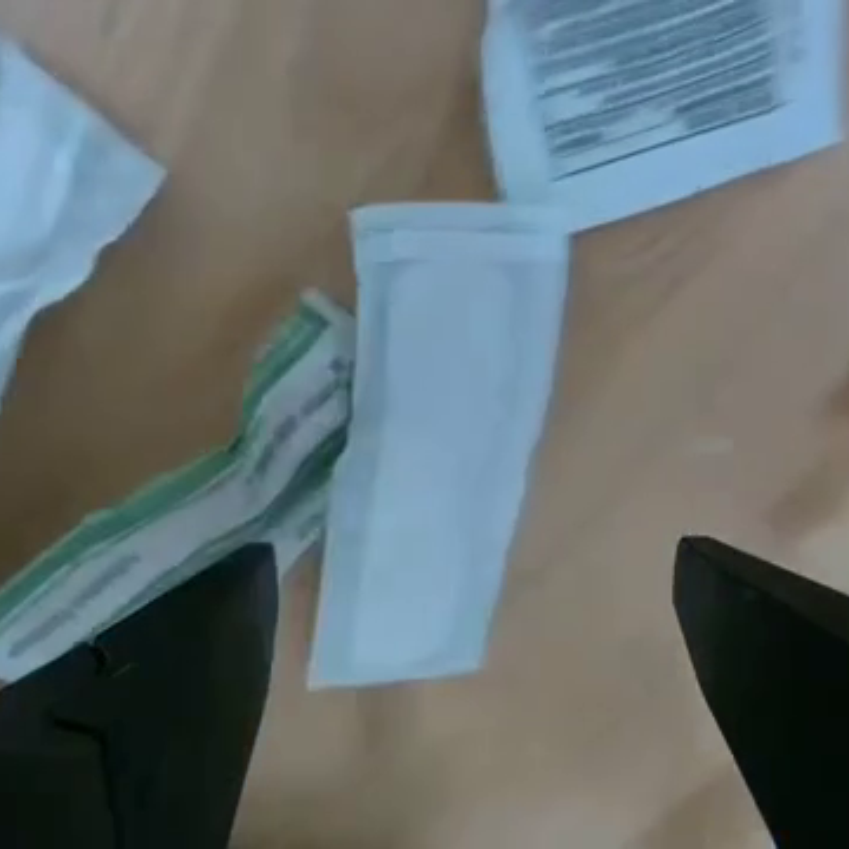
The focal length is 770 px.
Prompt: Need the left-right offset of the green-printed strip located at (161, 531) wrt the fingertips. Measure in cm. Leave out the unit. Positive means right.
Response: -4.8

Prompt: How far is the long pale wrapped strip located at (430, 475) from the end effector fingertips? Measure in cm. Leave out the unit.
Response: 1.9

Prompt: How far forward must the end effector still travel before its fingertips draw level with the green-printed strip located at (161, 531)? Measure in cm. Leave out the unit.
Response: 1.3

